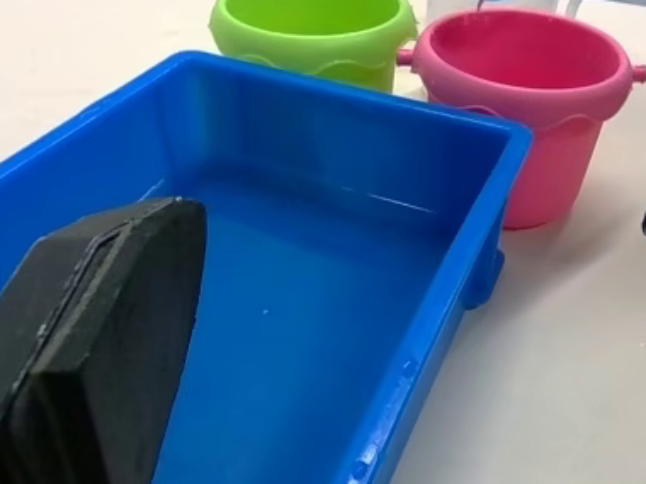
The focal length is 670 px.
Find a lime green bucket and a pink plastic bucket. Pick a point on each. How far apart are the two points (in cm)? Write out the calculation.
Lime green bucket: pixel (340, 16), depth ≈ 42.2 cm
Pink plastic bucket: pixel (541, 70), depth ≈ 38.5 cm
Gap across the image ≈ 12.7 cm
Depth gap = 42.2 − 38.5 = 3.7 cm
Distance = √(gap across the image² + depth gap²) = √(12.7² + 3.7²) = 13.2 cm
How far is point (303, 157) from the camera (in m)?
0.35
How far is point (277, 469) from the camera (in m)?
0.23
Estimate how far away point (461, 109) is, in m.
0.32
